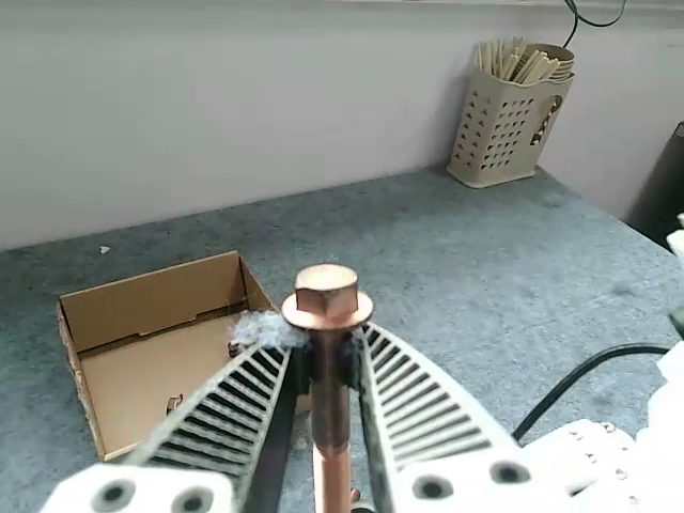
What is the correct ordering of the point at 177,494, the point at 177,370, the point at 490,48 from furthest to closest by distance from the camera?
the point at 490,48
the point at 177,370
the point at 177,494

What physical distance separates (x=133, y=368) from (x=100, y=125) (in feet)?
0.773

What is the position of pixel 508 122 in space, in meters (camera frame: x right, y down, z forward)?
(0.228, -0.185, 0.663)

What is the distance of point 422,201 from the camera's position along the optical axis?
0.669 m

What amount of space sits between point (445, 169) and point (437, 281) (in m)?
0.280

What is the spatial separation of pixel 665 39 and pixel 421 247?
63.8 cm

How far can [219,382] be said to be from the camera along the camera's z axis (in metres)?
0.102

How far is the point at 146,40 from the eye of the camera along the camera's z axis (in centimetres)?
44.0

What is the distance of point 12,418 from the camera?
0.352 m

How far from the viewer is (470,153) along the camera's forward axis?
0.701m

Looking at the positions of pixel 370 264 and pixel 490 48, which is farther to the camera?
pixel 490 48

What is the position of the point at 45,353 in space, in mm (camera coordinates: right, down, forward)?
(-244, 79, 399)

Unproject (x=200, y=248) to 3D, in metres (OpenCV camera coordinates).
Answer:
(-0.155, -0.010, 0.528)

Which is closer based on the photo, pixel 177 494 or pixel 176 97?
pixel 177 494

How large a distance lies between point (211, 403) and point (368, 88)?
55.8 centimetres

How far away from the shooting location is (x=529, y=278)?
566 mm

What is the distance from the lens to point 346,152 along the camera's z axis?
2.106ft

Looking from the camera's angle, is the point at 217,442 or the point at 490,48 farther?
the point at 490,48

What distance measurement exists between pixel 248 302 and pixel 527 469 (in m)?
0.405

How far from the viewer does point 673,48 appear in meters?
0.861

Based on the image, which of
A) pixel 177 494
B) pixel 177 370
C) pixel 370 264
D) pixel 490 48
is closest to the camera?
pixel 177 494

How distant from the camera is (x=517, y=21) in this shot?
0.657 metres

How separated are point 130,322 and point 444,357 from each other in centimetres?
28.1
